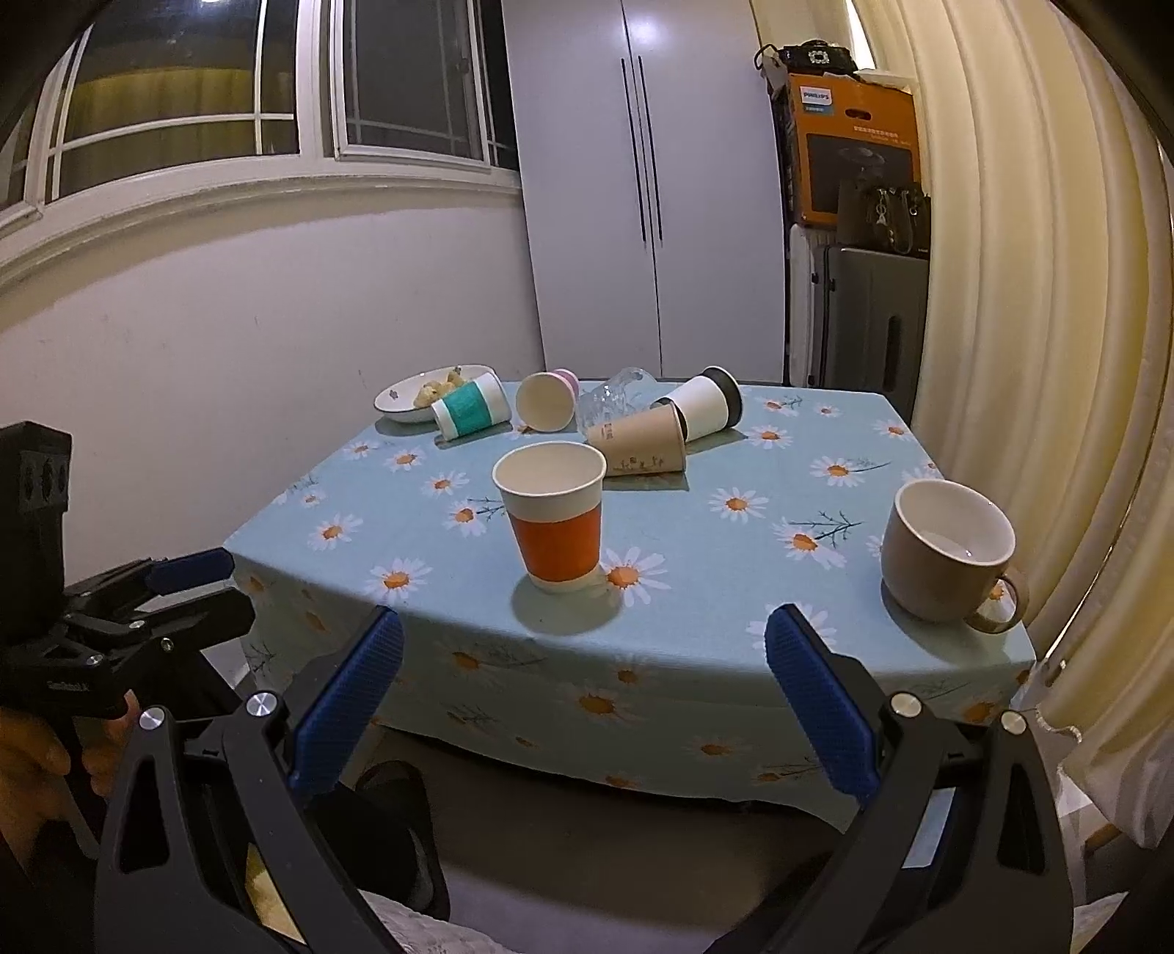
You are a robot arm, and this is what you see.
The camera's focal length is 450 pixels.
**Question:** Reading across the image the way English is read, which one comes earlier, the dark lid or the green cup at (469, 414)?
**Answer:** The green cup.

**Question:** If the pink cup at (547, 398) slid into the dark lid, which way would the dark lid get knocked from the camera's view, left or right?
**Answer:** Right.

